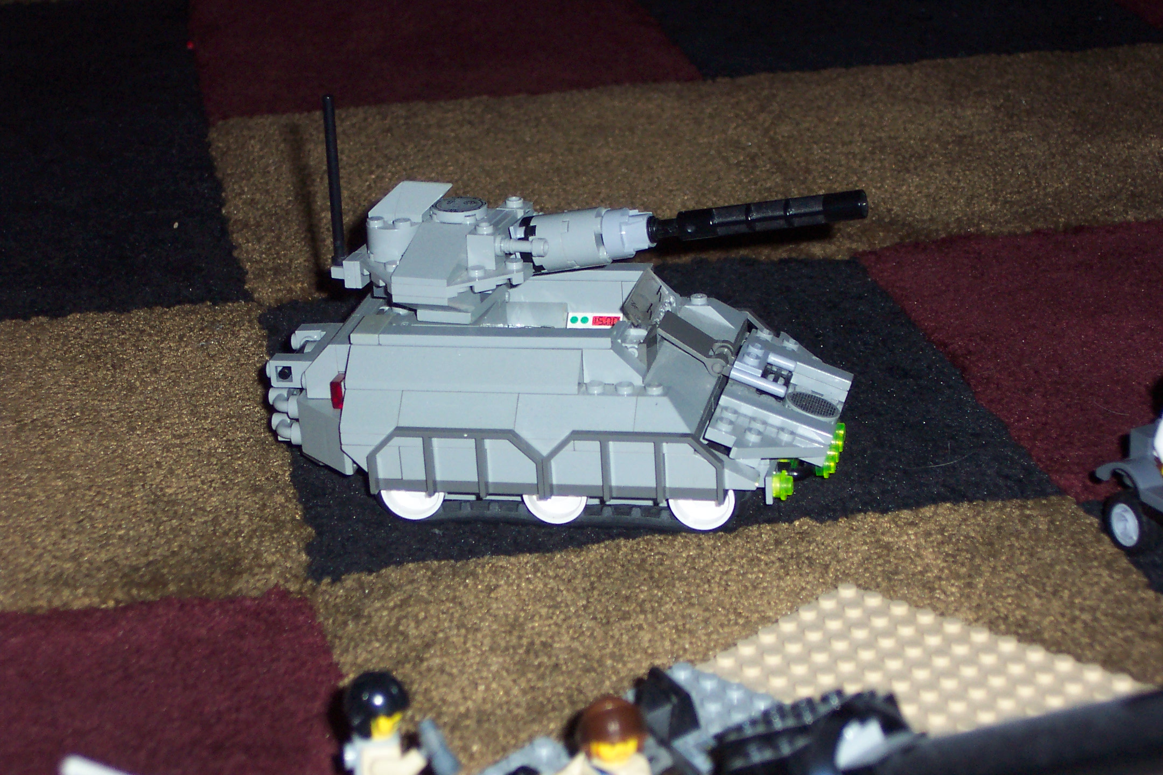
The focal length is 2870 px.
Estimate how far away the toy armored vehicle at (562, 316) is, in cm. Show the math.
Opposite edges: (268, 361), (838, 459)
Actual span ≈ 16.0 cm
Apparent span = sqrt((838 - 268)^2 + (459 - 361)^2) = 578 px
Distance = focal length * actual span / apparent span = 2870 * 16.0 / 578 = 79.4 cm
